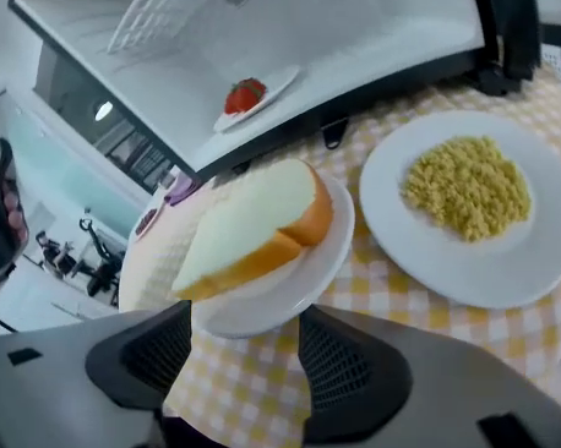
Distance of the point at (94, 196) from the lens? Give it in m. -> 1.263 meters
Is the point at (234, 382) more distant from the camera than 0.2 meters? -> no
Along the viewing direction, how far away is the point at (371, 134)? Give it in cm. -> 17.7 centimeters
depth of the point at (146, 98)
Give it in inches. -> 7.0 inches
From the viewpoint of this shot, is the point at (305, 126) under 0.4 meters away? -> yes
